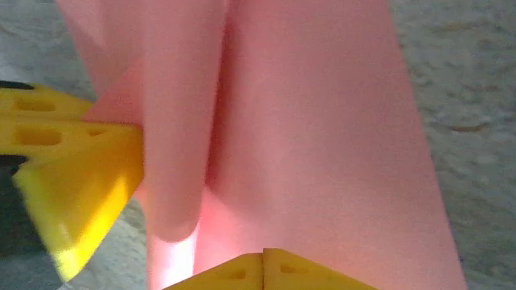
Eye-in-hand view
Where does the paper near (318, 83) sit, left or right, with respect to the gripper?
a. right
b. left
a. right
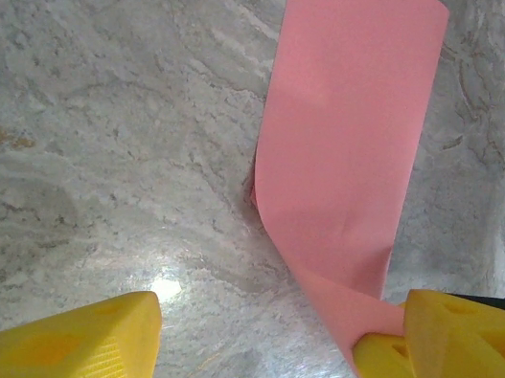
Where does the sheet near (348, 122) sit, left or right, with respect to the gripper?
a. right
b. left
a. right
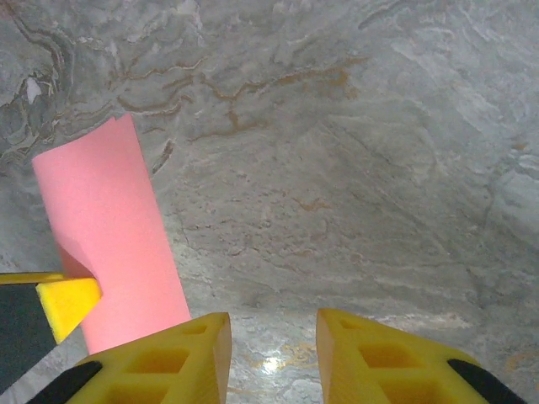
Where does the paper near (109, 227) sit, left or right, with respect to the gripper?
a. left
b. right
a. left
